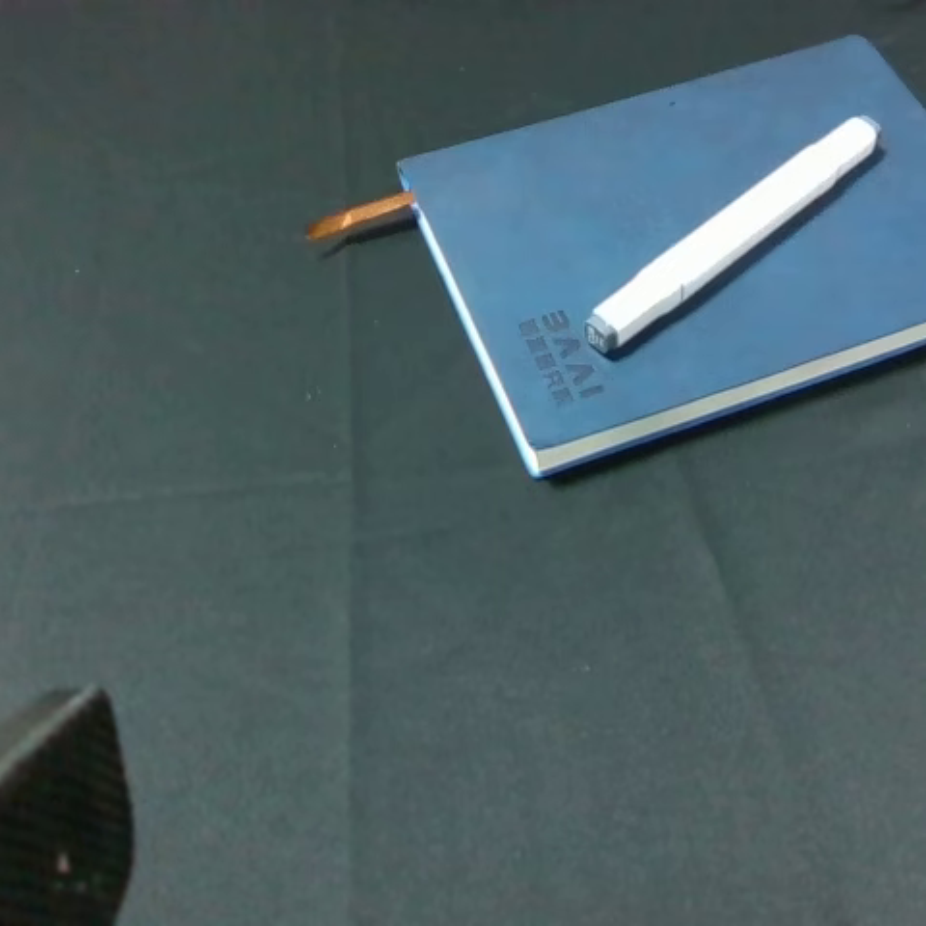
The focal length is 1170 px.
<question>0.03 meters: is the white pen at (768, 203) wider than that?</question>
<answer>Nope.</answer>
<question>Distance of the white pen at (768, 203) from the lens?</question>
<answer>It's about 0.432 meters away.</answer>
